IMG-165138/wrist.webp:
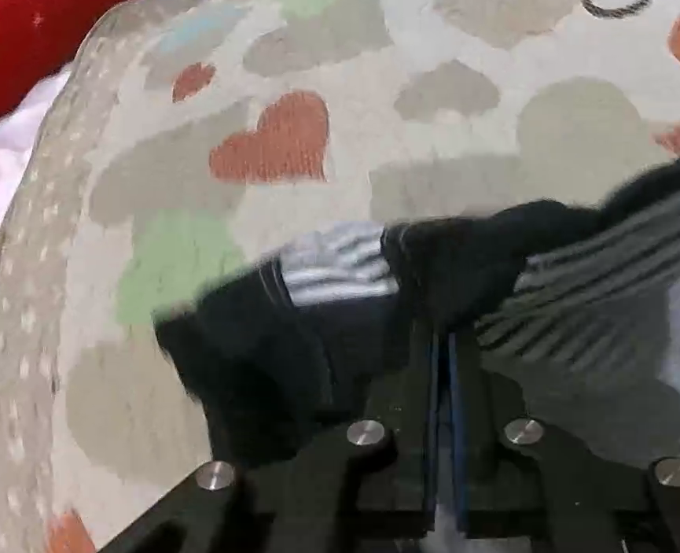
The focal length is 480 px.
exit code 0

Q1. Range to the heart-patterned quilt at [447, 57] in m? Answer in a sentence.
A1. The distance between the lens and the heart-patterned quilt at [447, 57] is 0.317 m.

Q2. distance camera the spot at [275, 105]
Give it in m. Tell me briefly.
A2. The spot at [275, 105] sits 0.340 m from the camera.

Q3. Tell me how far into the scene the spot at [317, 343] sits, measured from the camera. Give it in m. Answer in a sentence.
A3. Measured from the camera, the spot at [317, 343] is 0.175 m away.

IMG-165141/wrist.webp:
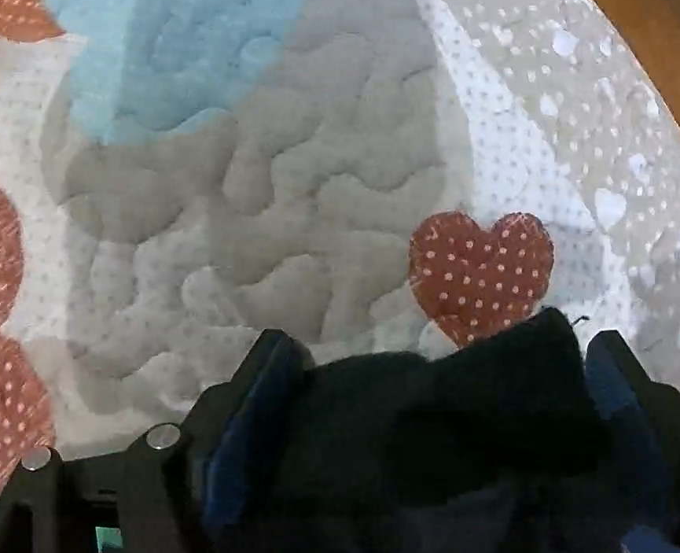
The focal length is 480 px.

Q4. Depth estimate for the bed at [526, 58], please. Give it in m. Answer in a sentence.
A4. The estimated depth of the bed at [526, 58] from the camera is 0.140 m.

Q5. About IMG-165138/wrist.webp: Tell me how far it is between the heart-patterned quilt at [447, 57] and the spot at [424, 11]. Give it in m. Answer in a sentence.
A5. The real-world distance between the heart-patterned quilt at [447, 57] and the spot at [424, 11] is approximately 0.071 m.

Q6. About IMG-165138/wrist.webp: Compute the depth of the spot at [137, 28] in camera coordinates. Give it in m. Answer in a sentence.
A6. The distance between the lens and the spot at [137, 28] is 0.479 m.

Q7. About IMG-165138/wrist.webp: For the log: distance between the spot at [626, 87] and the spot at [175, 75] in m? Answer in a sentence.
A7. Taking depth into account, the spot at [626, 87] and the spot at [175, 75] are 0.377 m apart.

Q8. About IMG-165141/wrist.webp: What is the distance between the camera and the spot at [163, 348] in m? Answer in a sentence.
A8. The spot at [163, 348] appears at a camera distance of 0.119 m.

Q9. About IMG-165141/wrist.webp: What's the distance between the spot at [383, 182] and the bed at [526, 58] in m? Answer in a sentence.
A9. As the crow flies, the spot at [383, 182] to the bed at [526, 58] is 0.069 m.

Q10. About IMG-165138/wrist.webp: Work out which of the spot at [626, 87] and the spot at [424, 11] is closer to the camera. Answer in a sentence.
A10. Of the spot at [424, 11] and the spot at [626, 87], the one nearer the lens is the spot at [626, 87].

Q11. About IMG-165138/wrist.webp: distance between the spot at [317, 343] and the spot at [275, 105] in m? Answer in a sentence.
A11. The vector from the spot at [317, 343] to the spot at [275, 105] has a length of 0.225 m.

